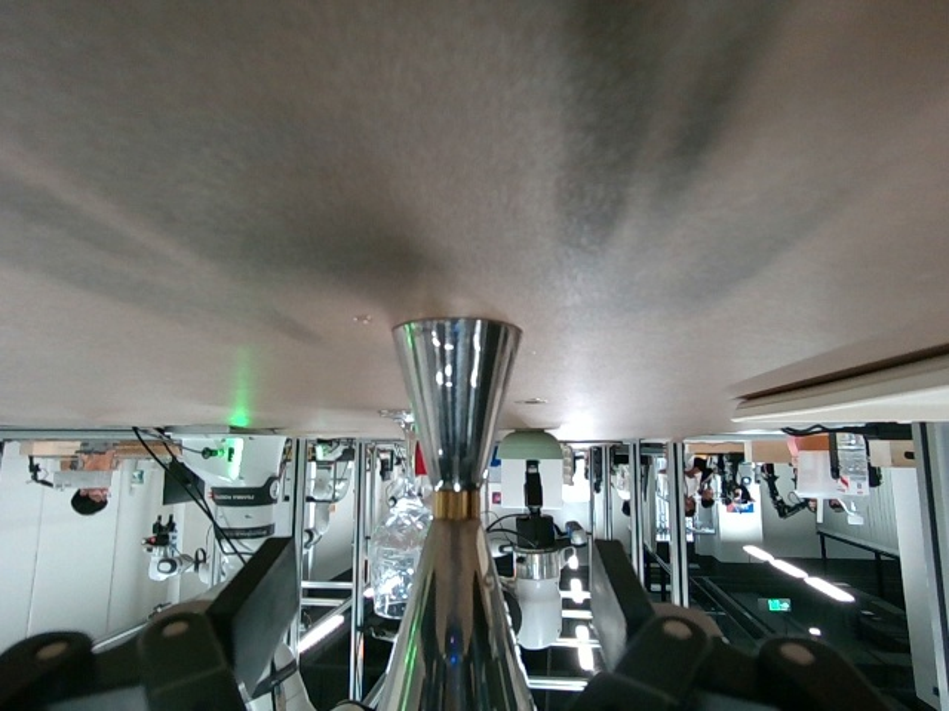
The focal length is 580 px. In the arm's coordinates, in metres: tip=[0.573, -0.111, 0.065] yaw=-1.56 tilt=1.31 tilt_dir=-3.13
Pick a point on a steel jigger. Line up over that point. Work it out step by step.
Steel jigger: pixel (455, 446)
Going straight down, the gripper lands at: (442, 508)
Gap right in the picture: about 0.004 m
Gap up in the picture: about 0.001 m
Picture right, in the arm's axes = (cos(yaw), sin(yaw)) = (cos(-1.56), sin(-1.56)) = (0.011, -1.000)
Picture up, in the arm's axes = (-sin(yaw), cos(yaw)) = (1.000, 0.011)
Move = gap right * picture right + gap up * picture up = 0.004 * (0.011, -1.000) + 0.001 * (1.000, 0.011) = (0.001, -0.004) m
Target = tip + move = (0.573, -0.111) + (0.001, -0.004) = (0.574, -0.115) m
Length of the move = sqrt(0.001^2 + (-0.004)^2) = 0.004 m
Already lined up (within 0.02 m)? 0.004 < 0.02, so yes
